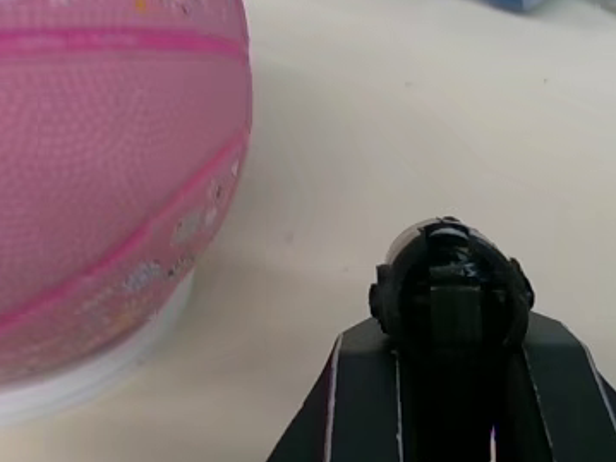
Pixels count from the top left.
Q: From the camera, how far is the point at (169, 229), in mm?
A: 164 millimeters
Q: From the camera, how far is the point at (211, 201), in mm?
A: 179 millimeters
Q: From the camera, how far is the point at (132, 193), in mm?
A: 150 millimeters
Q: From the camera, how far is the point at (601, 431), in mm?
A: 63 millimeters
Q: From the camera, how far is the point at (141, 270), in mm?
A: 166 millimeters
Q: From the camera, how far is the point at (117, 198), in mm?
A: 148 millimeters
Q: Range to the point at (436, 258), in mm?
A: 79 millimeters
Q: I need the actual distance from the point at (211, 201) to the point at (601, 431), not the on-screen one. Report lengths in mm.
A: 131 millimeters
